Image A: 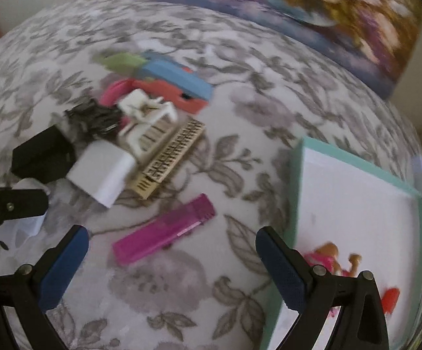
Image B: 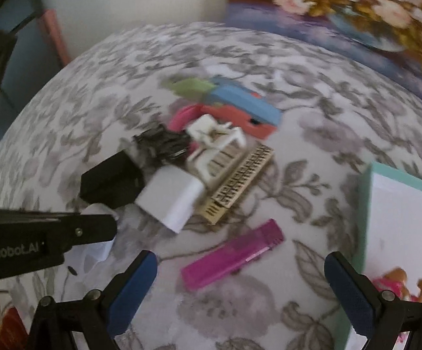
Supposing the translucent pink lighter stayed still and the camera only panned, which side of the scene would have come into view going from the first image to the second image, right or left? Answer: Left.
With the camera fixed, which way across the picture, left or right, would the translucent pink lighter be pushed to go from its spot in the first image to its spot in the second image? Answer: Right.
